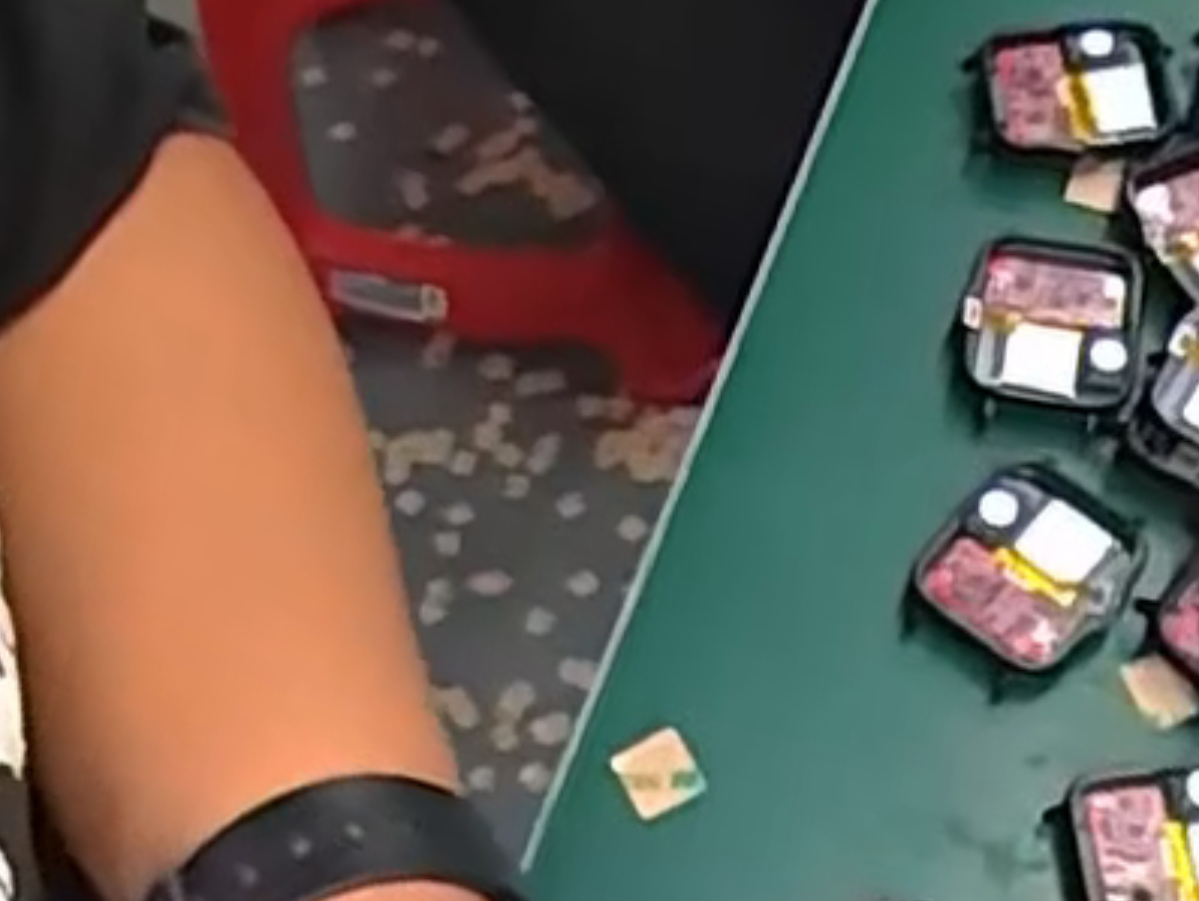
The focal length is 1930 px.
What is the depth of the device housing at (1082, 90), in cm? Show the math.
Endpoints: (972, 90), (1171, 90)
True size ≈ 4.7 cm
Size in pixels = 1171 − 972 = 199 px
Distance from the camera = focal length × true size ÷ size in pixels = 1930 × 4.7 ÷ 199 = 45.6 cm
